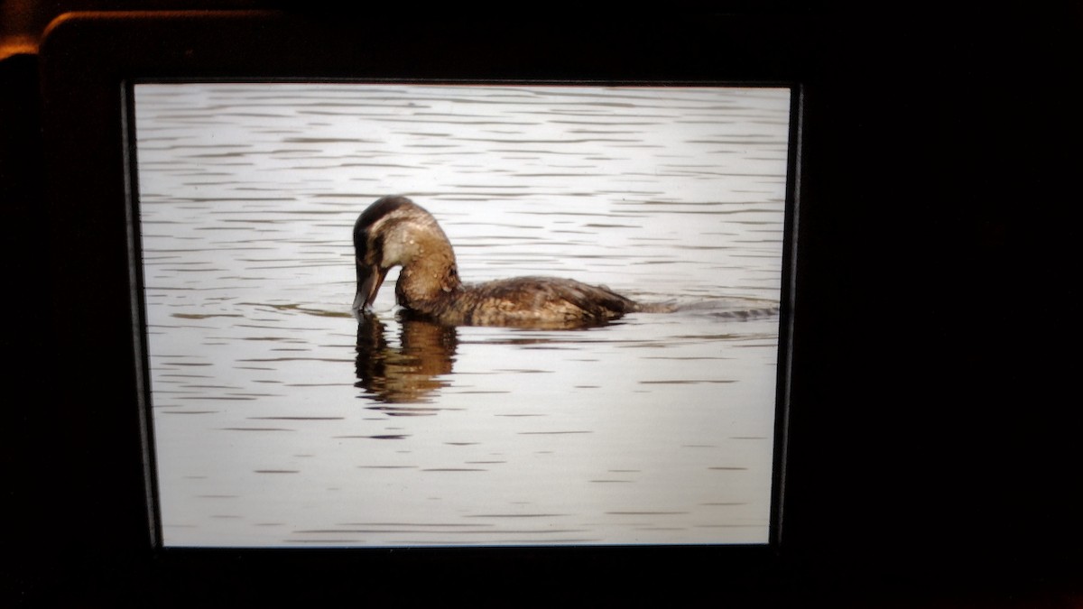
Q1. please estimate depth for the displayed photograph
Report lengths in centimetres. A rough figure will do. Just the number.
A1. 8

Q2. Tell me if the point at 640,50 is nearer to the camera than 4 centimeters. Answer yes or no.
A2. no

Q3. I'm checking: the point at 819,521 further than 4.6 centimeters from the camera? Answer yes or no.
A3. yes

